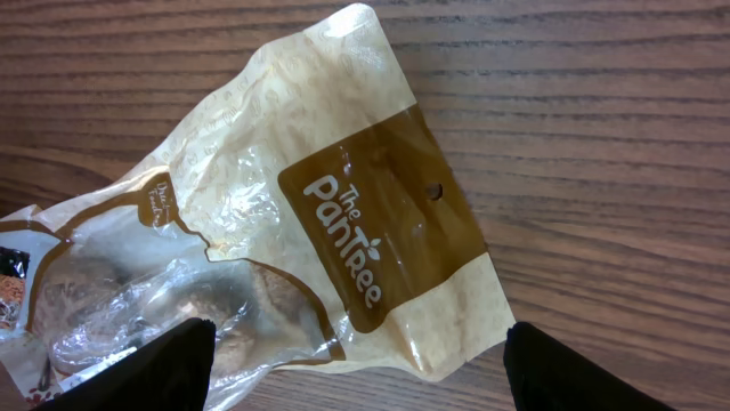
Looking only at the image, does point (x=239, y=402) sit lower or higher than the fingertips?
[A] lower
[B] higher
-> A
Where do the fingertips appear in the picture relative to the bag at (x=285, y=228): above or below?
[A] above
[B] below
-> B
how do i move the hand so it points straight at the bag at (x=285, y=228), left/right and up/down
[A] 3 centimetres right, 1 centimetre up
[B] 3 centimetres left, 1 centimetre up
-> B
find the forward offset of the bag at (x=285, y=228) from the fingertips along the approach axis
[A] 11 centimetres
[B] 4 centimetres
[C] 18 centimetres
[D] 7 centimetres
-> B
